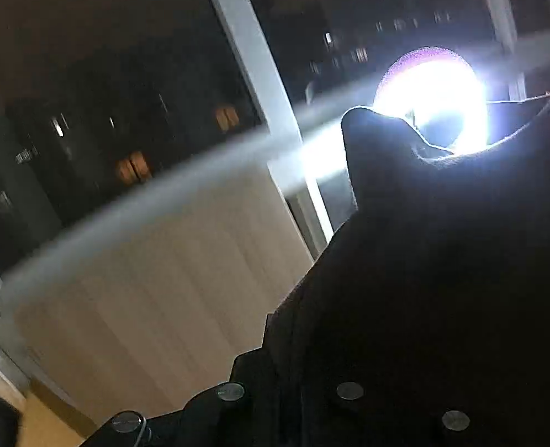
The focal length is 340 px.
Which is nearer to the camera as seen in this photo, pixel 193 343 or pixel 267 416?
pixel 267 416

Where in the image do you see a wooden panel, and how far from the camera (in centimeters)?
(186, 280), 55.4 centimeters

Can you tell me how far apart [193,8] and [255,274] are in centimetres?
47.3

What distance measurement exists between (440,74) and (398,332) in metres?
0.602

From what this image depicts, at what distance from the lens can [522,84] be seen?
2.678ft

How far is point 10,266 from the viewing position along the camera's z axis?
1.573 feet

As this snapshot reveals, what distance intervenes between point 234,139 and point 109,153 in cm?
21.8

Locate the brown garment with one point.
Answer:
(463, 258)

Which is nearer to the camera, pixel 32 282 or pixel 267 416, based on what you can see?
pixel 267 416

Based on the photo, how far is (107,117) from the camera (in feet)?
1.607

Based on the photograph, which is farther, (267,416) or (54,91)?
(54,91)

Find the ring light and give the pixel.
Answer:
(429, 98)

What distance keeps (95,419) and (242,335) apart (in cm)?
37.0

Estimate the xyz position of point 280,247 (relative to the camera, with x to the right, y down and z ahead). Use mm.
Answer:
(9, 41, 591)

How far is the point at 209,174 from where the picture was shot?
56.3 cm

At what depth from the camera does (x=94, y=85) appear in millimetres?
464

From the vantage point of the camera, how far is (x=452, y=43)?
26.92 inches

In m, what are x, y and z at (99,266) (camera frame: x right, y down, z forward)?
(-0.296, 0.070, 0.512)

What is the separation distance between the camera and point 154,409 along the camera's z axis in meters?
0.567

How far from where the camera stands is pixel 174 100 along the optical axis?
518mm
